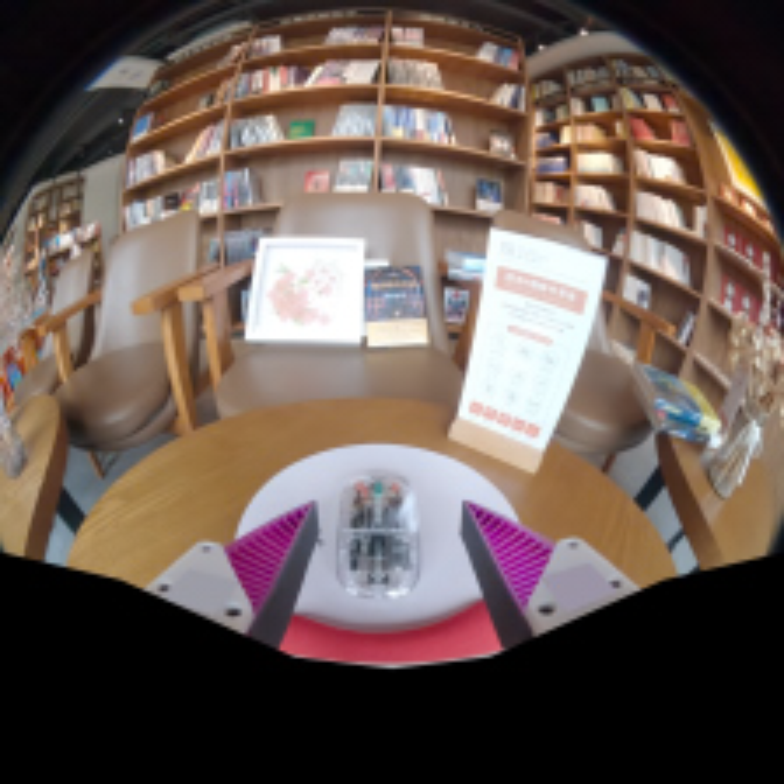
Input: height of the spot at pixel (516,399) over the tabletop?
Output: 68 millimeters
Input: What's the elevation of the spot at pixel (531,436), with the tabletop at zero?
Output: 34 millimeters
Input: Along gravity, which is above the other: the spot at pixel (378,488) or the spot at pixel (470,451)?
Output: The spot at pixel (378,488)
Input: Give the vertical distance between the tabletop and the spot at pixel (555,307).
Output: 166 millimeters
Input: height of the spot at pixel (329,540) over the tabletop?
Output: 0 millimeters
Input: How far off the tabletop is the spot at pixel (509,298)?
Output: 161 millimeters
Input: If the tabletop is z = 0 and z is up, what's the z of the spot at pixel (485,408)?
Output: 44 millimeters
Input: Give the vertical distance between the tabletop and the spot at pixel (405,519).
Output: 36 millimeters
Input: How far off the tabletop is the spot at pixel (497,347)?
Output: 112 millimeters
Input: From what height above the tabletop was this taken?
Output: 221 millimeters
